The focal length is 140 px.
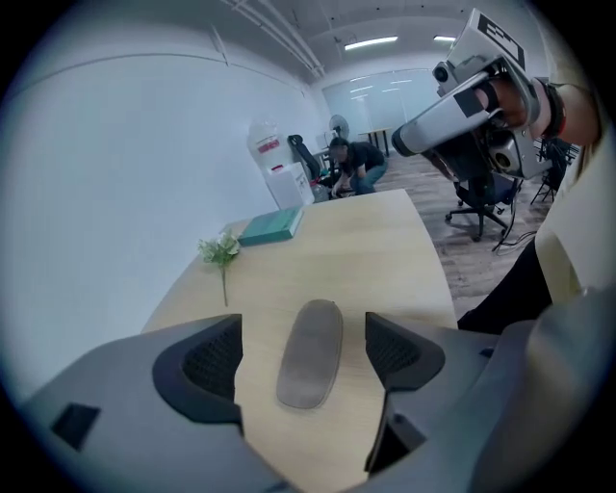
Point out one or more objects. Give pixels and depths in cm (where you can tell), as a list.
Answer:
- person crouches (356, 165)
- case (314, 332): 21.0 cm

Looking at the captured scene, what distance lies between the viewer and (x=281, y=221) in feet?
1.813

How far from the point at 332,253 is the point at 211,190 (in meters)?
0.979

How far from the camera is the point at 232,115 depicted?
3.301ft

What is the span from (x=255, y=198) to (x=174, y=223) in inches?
28.71

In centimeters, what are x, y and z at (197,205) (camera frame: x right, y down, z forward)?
(-71.1, -24.6, 79.6)

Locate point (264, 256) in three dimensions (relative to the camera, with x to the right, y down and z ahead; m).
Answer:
(-0.153, 0.044, 0.491)

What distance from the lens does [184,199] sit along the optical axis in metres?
0.715

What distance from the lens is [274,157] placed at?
1261 mm

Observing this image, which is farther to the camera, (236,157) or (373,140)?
(373,140)

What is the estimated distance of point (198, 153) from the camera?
2.547ft

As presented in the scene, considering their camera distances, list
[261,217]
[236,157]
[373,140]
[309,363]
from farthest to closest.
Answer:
1. [373,140]
2. [236,157]
3. [261,217]
4. [309,363]

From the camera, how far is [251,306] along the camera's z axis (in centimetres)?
34.6

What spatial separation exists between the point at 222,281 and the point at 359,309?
0.451 meters

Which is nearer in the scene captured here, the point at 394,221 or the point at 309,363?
the point at 309,363

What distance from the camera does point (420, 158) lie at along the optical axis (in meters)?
2.907

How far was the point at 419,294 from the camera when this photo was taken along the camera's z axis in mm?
227

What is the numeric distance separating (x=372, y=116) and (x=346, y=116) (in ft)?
2.849
